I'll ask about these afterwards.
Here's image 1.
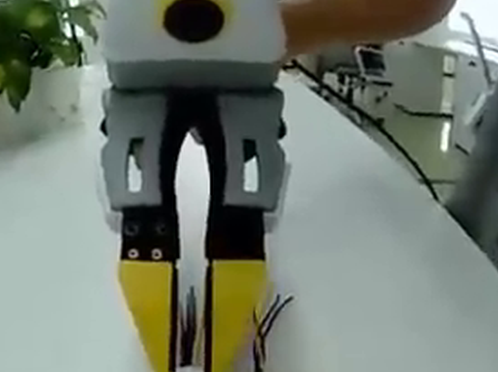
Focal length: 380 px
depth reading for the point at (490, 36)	334.4 cm
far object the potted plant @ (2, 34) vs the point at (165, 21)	the potted plant @ (2, 34)
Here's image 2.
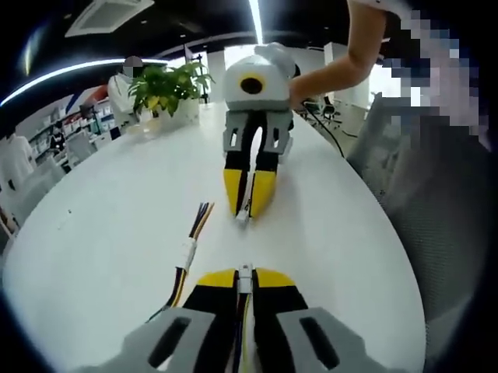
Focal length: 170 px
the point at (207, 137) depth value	45.1 cm
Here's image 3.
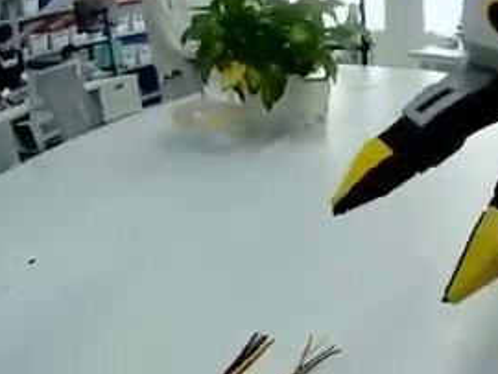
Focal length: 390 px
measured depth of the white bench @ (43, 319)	35.0 cm
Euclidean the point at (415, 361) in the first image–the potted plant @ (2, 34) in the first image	66.4 cm
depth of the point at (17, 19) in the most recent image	448.3 cm
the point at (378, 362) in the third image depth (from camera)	25.8 cm
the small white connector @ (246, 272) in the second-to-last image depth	10.9 cm
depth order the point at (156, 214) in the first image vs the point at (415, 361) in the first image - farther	the point at (415, 361) in the first image
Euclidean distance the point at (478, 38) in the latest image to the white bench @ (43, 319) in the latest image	44.2 cm
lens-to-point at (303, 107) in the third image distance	77.3 cm
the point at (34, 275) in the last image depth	42.9 cm
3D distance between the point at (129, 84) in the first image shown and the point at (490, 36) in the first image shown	452.3 cm
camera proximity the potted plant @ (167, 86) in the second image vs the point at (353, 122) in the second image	the potted plant @ (167, 86) in the second image
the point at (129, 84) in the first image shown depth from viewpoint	16.2 cm
